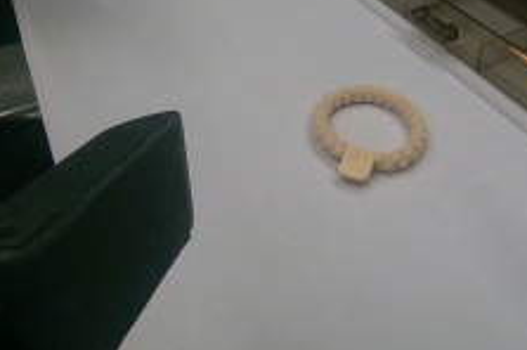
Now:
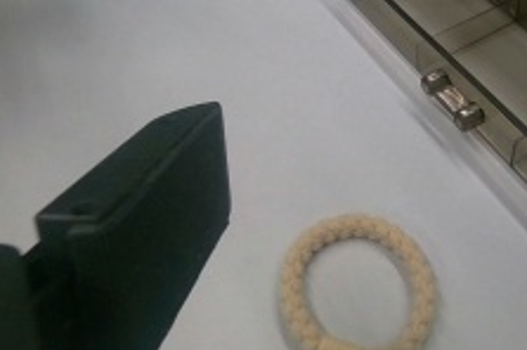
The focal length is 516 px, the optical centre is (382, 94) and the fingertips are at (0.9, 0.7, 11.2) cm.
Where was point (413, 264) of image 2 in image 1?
[410, 111]
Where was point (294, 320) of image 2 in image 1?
[326, 136]
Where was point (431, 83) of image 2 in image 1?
[418, 16]
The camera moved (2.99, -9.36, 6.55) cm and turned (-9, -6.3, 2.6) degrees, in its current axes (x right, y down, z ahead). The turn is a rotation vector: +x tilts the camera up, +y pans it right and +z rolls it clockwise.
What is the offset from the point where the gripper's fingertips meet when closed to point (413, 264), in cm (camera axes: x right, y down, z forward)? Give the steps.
Same point in image 1: (410, 111)
Lens distortion: small
With the camera's turn undone = (410, 111) rotated by (9, 6.3, -2.6) degrees = (467, 27)
Shift in y = 27 - 264 = -237 px
Pixels from centre = 27 - 94 = -67 px
Depth = (focal length × move down - pixels from centre × move ahead) / shift = (516 × (-9.36) - (-67) × 6.55) / (-237) = (-4829.76 - (-438.85)) / (-237) = -4390.91 / (-237) = 18.5 cm
Right of the camera = (x - centre x) × depth / focal length = (413 - 382) × 18.5 / 516 = 1.1 cm
Down from the camera = (y - centre y) × depth / focal length = (264 - 94) × 18.5 / 516 = 6.1 cm
From the fingertips = (right, down, depth) - fingertips = (1.1, 6.1, 18.5) - (0.9, 0.7, 11.2) = (0.2, 5.4, 7.3) cm
If I closed now, would that point be between the fingertips? no
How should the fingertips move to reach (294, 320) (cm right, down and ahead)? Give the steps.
Same point in image 1: (326, 136)
Lens distortion: small
With the camera's turn undone = (326, 136) rotated by (9, 6.3, -2.6) degrees = (383, 56)
Shift in y = 56 - 320 = -264 px
Pixels from centre = 56 - 94 = -38 px
Depth = (focal length × move down - pixels from centre × move ahead) / shift = (516 × (-9.36) - (-38) × 6.55) / (-264) = (-4829.76 - (-248.9)) / (-264) = -4580.86 / (-264) = 17.4 cm
Right of the camera = (x - centre x) × depth / focal length = (294 - 382) × 17.4 / 516 = -3.0 cm
Down from the camera = (y - centre y) × depth / focal length = (320 - 94) × 17.4 / 516 = 7.6 cm
From the fingertips = (right, down, depth) - fingertips = (-3.0, 7.6, 17.4) - (0.9, 0.7, 11.2) = (-3.9, 6.9, 6.2) cm
If I closed now, would that point be between the fingertips? no
